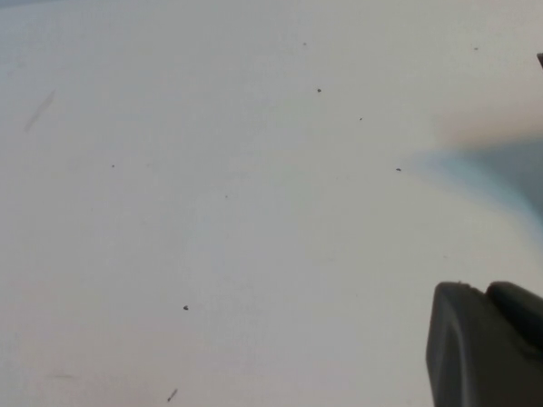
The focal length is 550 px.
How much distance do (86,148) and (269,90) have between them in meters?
0.134

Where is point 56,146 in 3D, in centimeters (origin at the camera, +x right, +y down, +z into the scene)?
(-14.8, -3.9, 38.0)

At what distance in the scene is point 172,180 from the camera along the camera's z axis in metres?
0.345

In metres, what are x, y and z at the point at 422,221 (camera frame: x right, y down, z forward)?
(0.082, 0.010, 0.298)

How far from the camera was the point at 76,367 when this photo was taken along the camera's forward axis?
266 mm

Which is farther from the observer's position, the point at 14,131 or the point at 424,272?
the point at 14,131

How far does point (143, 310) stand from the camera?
0.283 m

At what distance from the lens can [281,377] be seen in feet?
0.809

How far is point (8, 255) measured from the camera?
0.320 metres

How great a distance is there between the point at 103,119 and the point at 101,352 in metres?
0.187

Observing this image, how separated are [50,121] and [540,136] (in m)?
0.329

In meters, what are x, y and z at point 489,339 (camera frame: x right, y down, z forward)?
(0.034, 0.021, 0.087)

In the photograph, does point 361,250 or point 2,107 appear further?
point 2,107

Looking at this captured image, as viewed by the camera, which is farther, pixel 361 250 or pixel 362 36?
pixel 362 36

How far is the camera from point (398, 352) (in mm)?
248

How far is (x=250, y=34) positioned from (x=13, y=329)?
289mm

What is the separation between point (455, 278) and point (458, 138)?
0.106 metres

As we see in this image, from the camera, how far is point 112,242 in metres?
0.317

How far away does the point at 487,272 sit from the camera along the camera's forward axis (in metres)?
0.269

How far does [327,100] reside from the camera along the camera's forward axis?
0.381m

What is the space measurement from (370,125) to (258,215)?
0.101m
